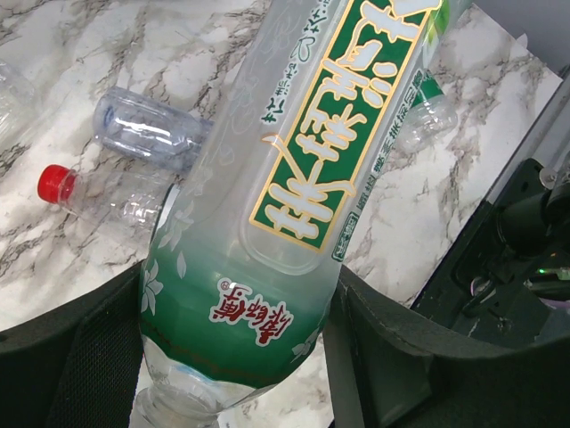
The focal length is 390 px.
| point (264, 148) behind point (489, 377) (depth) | 5.6 centimeters |
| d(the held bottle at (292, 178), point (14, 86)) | 37.1 centimeters |
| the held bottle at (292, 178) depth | 10.3 centimeters |
